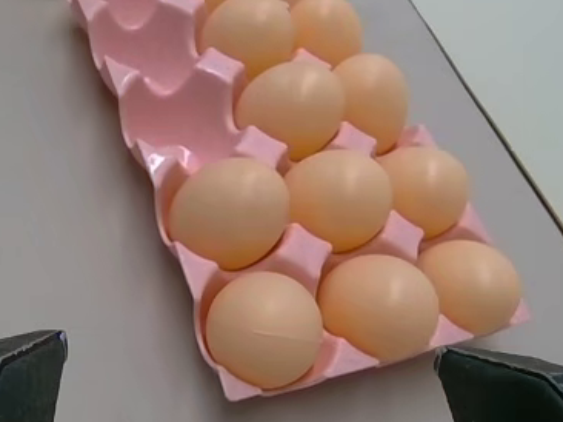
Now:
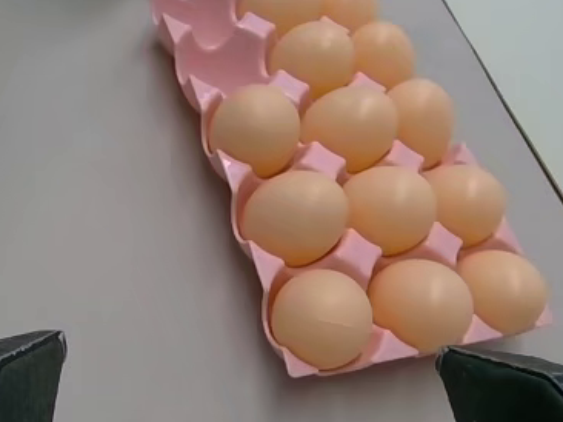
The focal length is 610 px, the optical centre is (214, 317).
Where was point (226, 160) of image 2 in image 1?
[147, 151]
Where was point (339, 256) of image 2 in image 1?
[282, 255]
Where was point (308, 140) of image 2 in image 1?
[244, 125]
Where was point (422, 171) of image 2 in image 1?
[375, 155]
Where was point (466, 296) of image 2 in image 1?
[431, 294]
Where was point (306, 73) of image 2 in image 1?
[240, 50]
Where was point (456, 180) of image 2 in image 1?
[413, 164]
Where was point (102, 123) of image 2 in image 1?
[10, 116]
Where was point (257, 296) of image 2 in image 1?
[189, 307]
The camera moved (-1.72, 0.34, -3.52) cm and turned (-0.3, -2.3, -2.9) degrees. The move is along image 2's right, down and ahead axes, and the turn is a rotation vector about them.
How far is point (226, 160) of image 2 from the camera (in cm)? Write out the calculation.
Same point in image 1: (147, 151)
Lens distortion: small
With the camera's turn undone = (147, 151) rotated by (0.3, 2.3, 2.9) degrees = (180, 146)
Parallax in x = 180 - 226 = -46 px
Pixels from centre = 180 - 214 = -34 px
Depth = (focal length * move right - pixels from centre * move ahead) / parallax = (610 * (-1.72) - (-34) * (-3.52)) / (-46) = (-1049.2 - 119.68) / (-46) = -1168.88 / (-46) = 25.4 cm
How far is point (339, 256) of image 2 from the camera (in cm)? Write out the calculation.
Same point in image 1: (282, 255)
Lens distortion: small
With the camera's turn undone = (282, 255) rotated by (0.3, 2.3, 2.9) degrees = (310, 256)
Parallax in x = 310 - 339 = -29 px
Pixels from centre = 310 - 214 = 96 px
Depth = (focal length * move right - pixels from centre * move ahead) / parallax = (610 * (-1.72) - 96 * (-3.52)) / (-29) = (-1049.2 - (-337.92)) / (-29) = -711.28 / (-29) = 24.5 cm
